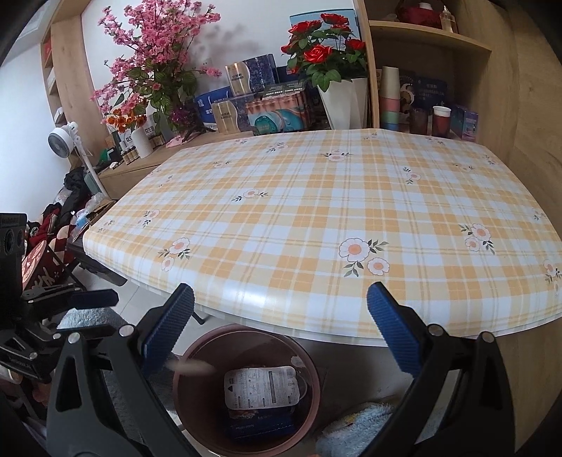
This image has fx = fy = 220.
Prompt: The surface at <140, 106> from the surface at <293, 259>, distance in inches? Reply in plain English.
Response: Just about 48.3 inches.

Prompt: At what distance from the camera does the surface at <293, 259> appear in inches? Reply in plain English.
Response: Around 10.5 inches.

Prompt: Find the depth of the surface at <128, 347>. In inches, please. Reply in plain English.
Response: Approximately 2.2 inches.

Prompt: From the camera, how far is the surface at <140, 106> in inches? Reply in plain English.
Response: Maybe 34.6 inches.

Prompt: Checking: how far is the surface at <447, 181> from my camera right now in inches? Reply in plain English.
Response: The depth is 13.0 inches.

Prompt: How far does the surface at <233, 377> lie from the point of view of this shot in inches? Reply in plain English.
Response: 16.0 inches or so.

